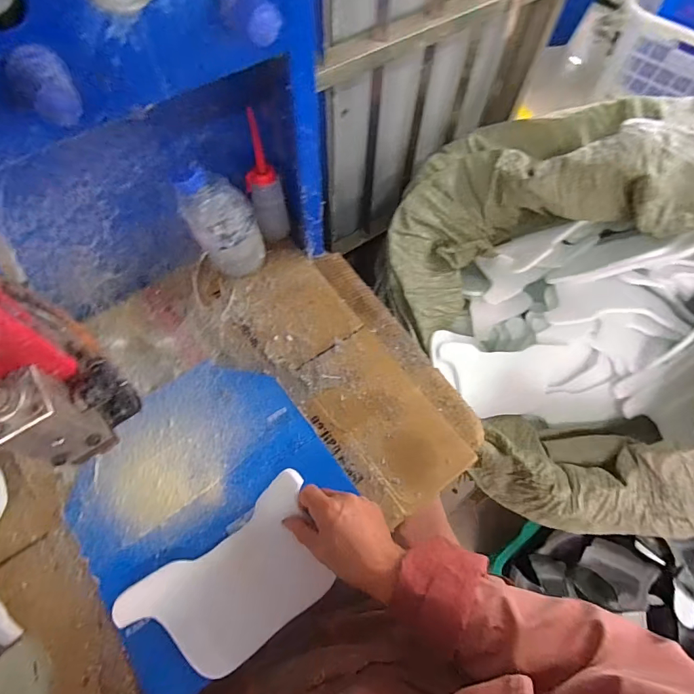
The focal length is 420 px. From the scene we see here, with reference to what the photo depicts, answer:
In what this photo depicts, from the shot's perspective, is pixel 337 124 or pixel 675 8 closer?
pixel 337 124

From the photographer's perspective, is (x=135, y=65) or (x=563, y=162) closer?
(x=135, y=65)

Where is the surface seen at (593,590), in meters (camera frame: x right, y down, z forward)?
(0.485, 0.482, 0.800)

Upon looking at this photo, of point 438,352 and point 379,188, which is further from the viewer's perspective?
point 379,188

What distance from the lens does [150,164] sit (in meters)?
0.509

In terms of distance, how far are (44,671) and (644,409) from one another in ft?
2.926

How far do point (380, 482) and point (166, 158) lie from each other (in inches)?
18.58

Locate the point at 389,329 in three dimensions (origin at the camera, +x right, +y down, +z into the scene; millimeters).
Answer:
(61, -23, 612)

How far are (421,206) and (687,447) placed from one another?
0.537 meters

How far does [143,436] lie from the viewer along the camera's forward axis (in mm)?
517

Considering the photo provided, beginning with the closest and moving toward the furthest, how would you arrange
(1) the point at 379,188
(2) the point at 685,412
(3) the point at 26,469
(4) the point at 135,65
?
1. (4) the point at 135,65
2. (3) the point at 26,469
3. (2) the point at 685,412
4. (1) the point at 379,188

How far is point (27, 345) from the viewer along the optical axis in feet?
0.723

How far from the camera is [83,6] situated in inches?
11.57

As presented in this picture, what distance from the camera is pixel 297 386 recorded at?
0.554 metres

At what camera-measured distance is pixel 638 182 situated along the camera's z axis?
649mm

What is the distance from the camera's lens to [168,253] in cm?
60.4

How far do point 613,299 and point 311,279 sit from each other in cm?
51.1

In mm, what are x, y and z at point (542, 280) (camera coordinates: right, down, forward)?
(359, -121, 781)

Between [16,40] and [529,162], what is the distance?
27.01 inches

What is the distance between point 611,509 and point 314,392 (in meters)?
0.489

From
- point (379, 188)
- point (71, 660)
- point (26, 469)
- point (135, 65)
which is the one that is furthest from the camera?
point (379, 188)

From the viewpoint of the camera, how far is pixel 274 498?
0.458 metres

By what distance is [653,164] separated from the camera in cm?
62.9
